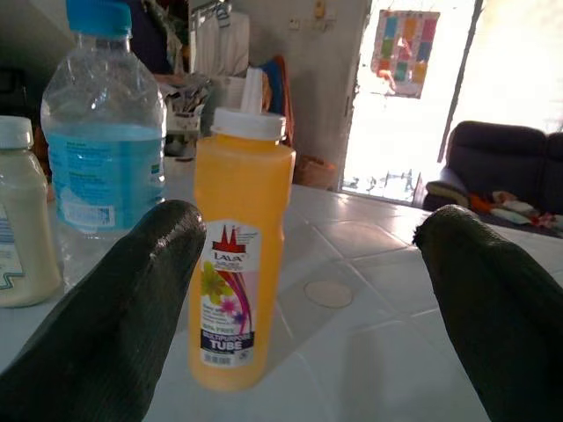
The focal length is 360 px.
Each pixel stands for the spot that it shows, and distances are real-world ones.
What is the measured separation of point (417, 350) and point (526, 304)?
0.808 feet

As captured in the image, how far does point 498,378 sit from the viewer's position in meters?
0.068

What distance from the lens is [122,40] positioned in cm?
19.4

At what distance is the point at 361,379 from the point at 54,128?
0.800 ft

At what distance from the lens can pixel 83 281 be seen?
0.064 m

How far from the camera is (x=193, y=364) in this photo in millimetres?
220

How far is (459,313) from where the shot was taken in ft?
0.260

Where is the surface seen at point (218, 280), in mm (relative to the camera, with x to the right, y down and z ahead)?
(-34, 40, 193)

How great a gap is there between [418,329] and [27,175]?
1.073 ft

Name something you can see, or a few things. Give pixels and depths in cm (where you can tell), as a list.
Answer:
- water bottle (106,149)
- cream-filled bottle (22,221): 24.8 cm
- orange squeeze tube (239,251): 18.8 cm

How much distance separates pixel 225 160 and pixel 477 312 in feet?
0.442

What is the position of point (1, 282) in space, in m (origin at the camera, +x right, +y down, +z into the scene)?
(-0.201, 0.055, 0.255)

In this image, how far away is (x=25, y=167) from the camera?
24.7 cm

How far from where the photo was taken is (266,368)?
0.797ft

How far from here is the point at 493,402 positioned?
0.070 m

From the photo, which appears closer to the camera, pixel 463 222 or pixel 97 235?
pixel 463 222

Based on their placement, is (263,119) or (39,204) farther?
(39,204)

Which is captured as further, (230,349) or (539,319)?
(230,349)
